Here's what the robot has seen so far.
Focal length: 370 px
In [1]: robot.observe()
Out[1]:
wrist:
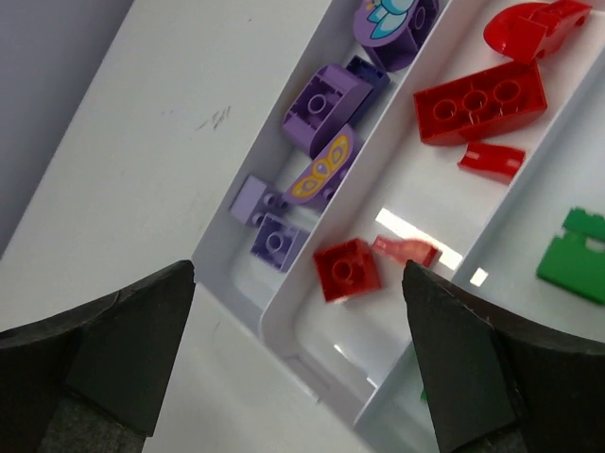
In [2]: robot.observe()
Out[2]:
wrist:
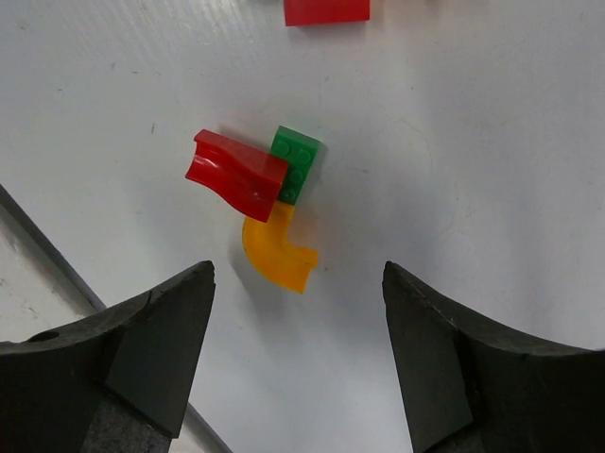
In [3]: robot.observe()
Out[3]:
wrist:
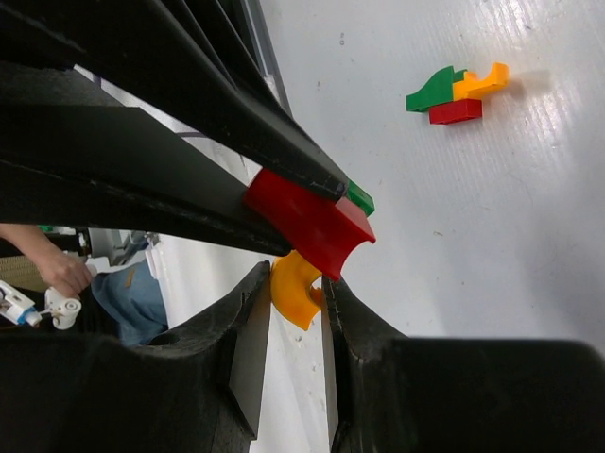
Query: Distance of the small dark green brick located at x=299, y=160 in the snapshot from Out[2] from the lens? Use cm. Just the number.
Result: 13.1
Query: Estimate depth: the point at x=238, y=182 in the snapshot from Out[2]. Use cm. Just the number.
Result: 12.4
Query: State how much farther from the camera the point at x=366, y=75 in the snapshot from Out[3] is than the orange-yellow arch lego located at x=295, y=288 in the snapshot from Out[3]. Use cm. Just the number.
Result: 13.1
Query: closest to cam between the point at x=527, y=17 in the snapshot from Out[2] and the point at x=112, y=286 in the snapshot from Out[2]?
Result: point at x=527, y=17 in the snapshot from Out[2]
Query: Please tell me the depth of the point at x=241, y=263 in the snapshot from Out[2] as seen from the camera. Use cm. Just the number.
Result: 16.9
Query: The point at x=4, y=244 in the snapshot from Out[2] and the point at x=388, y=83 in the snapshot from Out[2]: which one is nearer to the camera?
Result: point at x=388, y=83 in the snapshot from Out[2]
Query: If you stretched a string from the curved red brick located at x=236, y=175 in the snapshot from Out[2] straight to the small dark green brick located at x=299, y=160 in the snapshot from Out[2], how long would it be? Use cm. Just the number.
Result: 2.3
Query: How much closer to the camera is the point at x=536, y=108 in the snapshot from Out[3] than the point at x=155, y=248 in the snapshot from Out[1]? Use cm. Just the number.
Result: 17.0
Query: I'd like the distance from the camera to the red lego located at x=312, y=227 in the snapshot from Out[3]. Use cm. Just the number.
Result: 9.4
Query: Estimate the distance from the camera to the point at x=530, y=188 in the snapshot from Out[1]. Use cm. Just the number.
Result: 20.1
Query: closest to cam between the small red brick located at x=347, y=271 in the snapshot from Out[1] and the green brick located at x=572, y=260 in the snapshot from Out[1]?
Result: green brick
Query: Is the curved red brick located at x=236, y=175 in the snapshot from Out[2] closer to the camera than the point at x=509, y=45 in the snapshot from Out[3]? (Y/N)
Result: Y.
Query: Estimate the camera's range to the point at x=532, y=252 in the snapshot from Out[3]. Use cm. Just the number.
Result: 19.5
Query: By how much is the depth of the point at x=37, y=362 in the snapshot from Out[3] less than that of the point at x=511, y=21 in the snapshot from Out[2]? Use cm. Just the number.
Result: 8.1
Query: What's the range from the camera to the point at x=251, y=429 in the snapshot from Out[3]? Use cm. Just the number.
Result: 10.2
